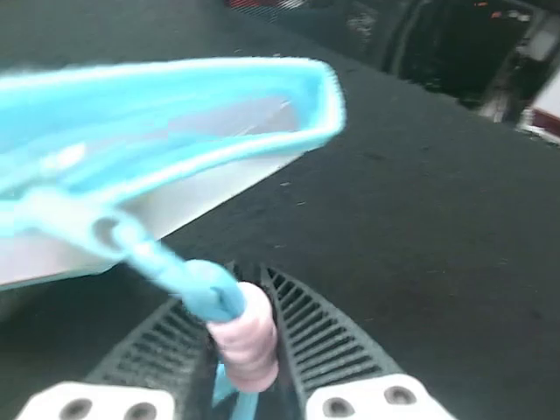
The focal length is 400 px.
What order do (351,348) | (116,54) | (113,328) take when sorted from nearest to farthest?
1. (351,348)
2. (113,328)
3. (116,54)

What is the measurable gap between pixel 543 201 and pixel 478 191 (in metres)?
0.05

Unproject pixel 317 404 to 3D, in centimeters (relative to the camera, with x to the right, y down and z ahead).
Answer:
(0.8, 3.9, 7.8)

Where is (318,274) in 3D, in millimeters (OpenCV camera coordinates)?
(30, 48, 273)

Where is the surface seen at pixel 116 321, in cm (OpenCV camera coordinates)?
(-9.7, 7.1, 24.4)

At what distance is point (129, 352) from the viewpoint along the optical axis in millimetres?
89

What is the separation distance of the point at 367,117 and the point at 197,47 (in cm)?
18.3

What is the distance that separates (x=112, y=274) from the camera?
261 millimetres

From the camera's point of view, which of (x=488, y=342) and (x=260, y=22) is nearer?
(x=488, y=342)

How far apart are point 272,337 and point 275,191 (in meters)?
0.20

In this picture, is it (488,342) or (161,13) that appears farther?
(161,13)

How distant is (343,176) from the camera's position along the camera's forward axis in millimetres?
323

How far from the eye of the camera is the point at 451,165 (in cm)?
33.9

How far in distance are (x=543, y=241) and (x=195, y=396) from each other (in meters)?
0.31

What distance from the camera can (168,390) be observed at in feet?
0.27

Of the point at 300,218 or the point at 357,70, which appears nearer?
the point at 300,218

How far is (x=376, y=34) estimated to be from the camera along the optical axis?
60.0cm

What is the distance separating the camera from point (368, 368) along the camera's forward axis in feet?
0.29

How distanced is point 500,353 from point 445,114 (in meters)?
0.22

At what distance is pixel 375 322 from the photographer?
25.8 centimetres

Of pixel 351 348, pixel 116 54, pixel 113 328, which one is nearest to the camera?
pixel 351 348

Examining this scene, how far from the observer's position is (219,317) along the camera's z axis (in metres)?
0.10

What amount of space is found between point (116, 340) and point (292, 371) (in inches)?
7.24
